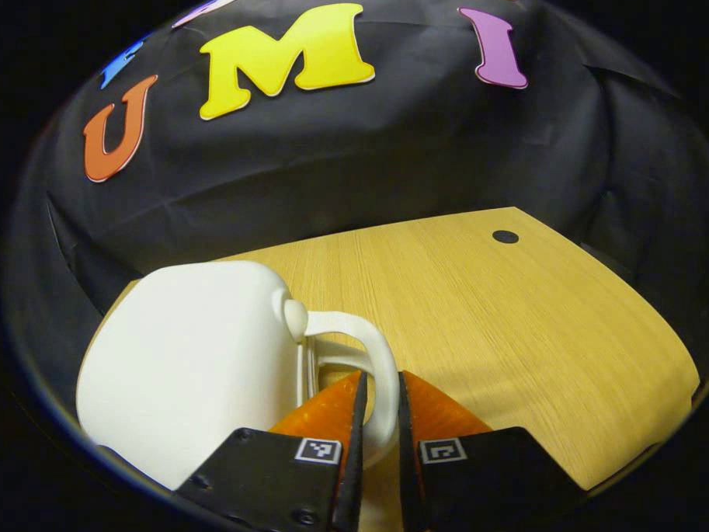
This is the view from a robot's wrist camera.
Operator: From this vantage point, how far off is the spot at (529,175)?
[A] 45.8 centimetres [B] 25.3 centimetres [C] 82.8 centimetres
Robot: A
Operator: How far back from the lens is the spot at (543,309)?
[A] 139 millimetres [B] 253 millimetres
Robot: B
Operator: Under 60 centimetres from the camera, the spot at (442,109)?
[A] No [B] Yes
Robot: B
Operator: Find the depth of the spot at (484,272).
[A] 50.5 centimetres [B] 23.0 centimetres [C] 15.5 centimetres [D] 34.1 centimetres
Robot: D
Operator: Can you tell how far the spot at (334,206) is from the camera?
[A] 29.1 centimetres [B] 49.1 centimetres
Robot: B
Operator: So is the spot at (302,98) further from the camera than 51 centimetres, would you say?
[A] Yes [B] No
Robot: B
